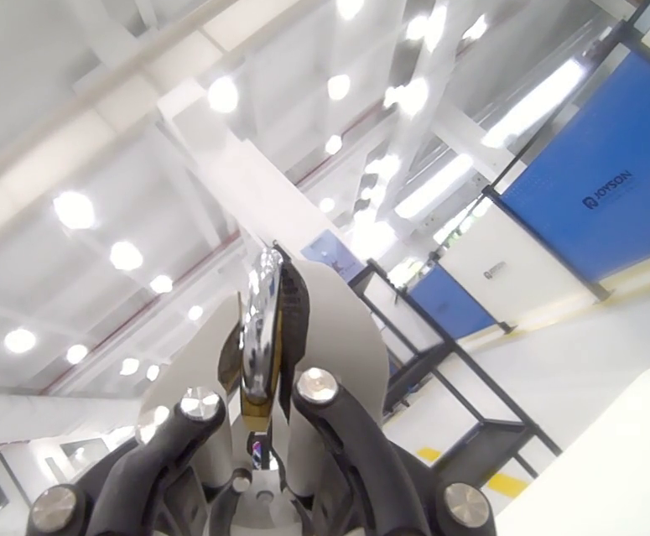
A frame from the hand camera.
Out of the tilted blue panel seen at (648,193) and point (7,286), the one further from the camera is point (7,286).
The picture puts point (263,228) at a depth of 2.81 m.
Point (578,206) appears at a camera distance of 2.66 m.
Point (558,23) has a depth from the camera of 5.52 m.
